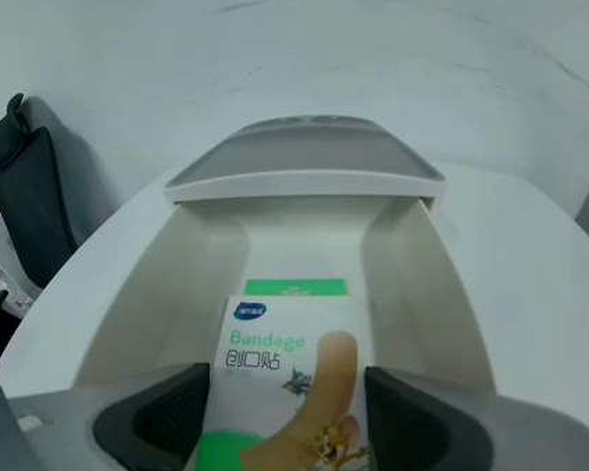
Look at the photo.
Checking: how far is the open white container located at column 152, row 295 from point column 291, row 339? A rough figure will do.
around 9 centimeters

does point column 435, row 132 sit closer to the lens than the open white container located at column 152, row 295 does
no

Is point column 343, row 181 farther from the camera than point column 332, row 107, or is it the other way around?
point column 332, row 107

I'm wondering how far point column 435, row 132 is from point column 343, row 181. A rough figure will do.
around 42 centimeters

Is point column 429, row 168 farther from the camera than point column 291, row 339?
yes

In this picture, how far from the camera is point column 263, row 74? A rough figure will do.
around 35 centimeters

